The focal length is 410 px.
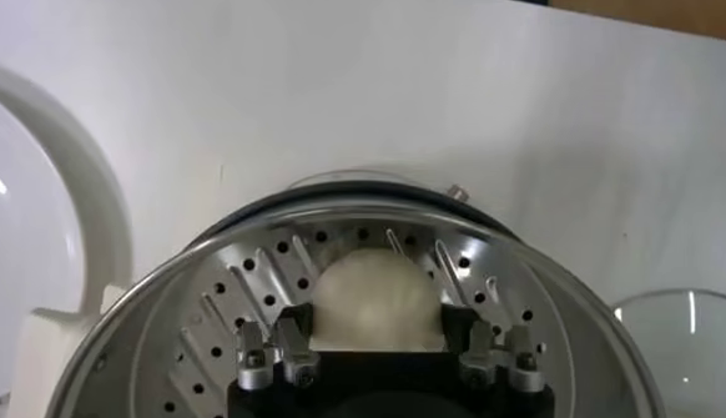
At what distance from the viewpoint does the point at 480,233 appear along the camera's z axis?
0.167m

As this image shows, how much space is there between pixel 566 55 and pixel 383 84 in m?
0.165

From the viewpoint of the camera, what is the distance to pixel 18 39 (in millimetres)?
342

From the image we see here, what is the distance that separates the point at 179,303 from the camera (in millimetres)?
236

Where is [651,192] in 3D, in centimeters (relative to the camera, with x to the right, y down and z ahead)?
(27.6, -1.5, 39.6)

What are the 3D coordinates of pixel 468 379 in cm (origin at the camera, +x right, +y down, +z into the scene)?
(3.8, 6.2, 14.8)

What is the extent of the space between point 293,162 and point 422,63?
143 mm

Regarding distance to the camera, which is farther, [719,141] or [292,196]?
[719,141]

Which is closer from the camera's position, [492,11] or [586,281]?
[492,11]

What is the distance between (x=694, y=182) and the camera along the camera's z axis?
397 mm

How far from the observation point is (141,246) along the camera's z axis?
1.243 feet

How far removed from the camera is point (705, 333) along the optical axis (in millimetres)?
415

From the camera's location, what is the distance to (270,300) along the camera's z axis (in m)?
0.242

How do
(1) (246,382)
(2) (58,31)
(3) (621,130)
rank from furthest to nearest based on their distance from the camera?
(3) (621,130) → (2) (58,31) → (1) (246,382)

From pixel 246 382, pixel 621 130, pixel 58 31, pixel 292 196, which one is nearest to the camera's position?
pixel 246 382

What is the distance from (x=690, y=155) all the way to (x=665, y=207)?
5.3cm

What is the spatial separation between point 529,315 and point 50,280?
0.404 m

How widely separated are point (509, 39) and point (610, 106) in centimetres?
11.3

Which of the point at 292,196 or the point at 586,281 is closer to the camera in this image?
the point at 292,196

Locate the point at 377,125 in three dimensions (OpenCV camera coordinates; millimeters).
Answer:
(13, -74, 372)

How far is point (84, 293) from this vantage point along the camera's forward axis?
0.364m

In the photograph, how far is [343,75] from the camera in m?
0.362

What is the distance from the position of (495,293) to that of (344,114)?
0.672 feet
